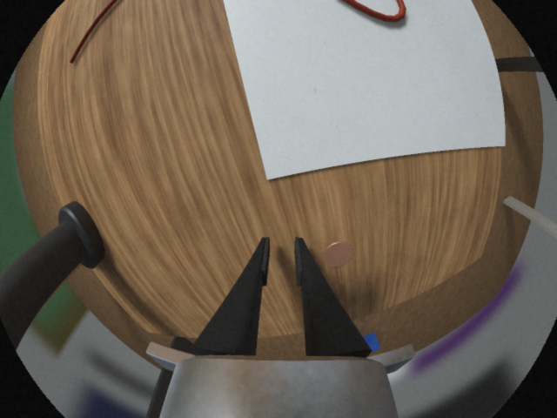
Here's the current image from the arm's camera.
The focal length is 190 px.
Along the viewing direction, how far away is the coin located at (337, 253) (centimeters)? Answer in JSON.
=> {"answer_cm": 14.5}
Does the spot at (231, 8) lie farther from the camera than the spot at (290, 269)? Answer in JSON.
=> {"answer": false}
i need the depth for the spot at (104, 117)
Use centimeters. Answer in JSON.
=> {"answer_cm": 9.8}
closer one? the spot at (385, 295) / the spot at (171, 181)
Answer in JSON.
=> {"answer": "spot at (171, 181)"}
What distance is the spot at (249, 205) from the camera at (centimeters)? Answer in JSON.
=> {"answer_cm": 13.1}
